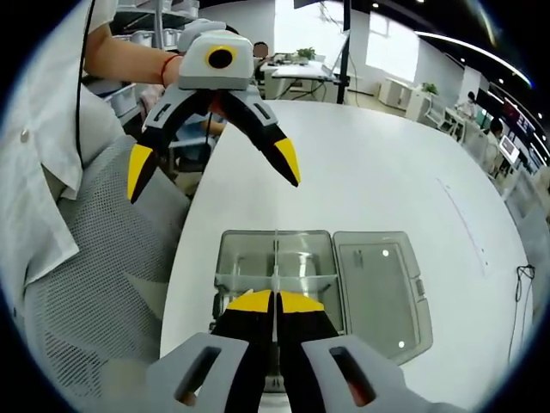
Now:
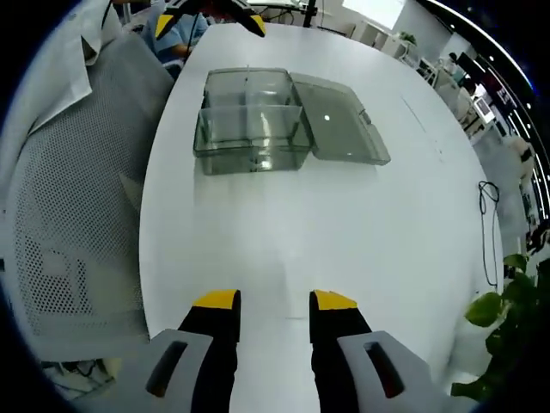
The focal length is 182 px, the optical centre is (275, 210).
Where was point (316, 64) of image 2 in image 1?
[361, 176]
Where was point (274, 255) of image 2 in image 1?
out of view
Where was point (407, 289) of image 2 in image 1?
out of view
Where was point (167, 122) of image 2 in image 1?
[179, 284]
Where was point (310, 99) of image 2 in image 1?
[357, 276]
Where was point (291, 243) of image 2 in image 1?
out of view
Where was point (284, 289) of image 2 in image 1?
out of view
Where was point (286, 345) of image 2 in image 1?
out of view
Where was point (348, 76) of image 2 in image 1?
[397, 188]
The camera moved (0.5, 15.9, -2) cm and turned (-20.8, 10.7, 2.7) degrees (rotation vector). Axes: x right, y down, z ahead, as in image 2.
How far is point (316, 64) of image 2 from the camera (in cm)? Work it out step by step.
Match in image 1: (361, 176)
Lens distortion: too large to triangulate
Depth by eye ~ 32.2 cm
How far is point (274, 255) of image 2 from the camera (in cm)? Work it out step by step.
Match in image 1: out of view, so can't triangulate
Depth by eye ~ 17.4 cm
